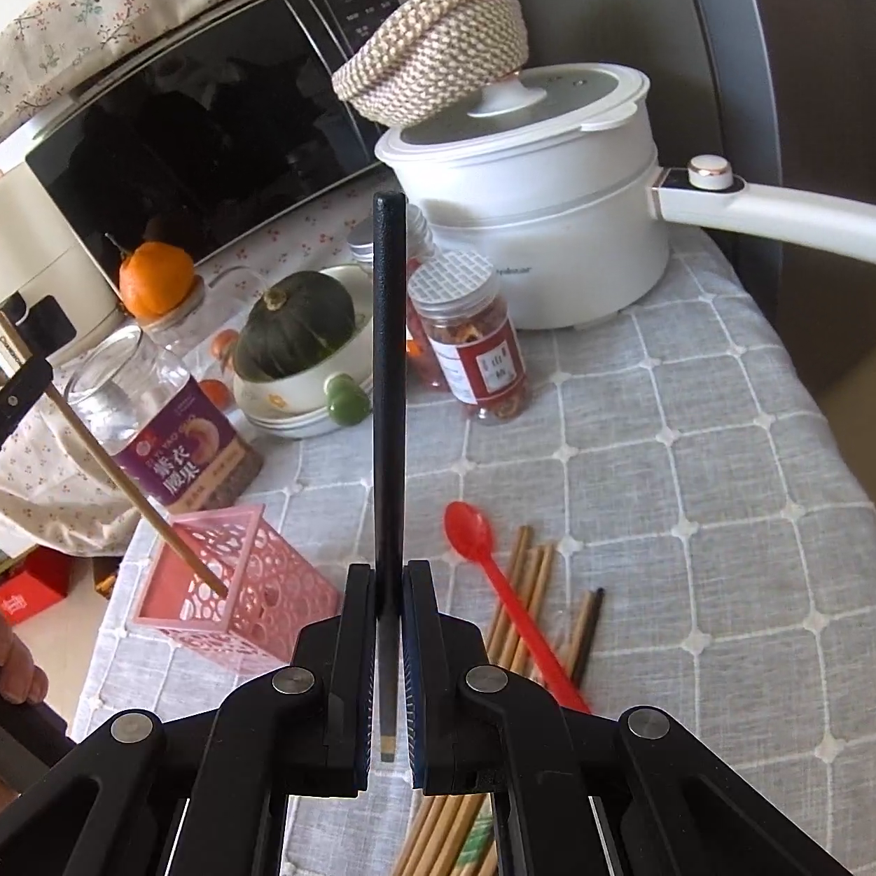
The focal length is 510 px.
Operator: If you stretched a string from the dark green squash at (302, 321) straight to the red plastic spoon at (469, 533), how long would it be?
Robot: Roughly 0.214 meters.
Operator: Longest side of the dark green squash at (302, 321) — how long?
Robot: 0.119 meters.
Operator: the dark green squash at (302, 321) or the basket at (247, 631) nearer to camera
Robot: The basket is nearer the lens.
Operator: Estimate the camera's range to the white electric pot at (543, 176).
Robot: Roughly 0.303 meters.
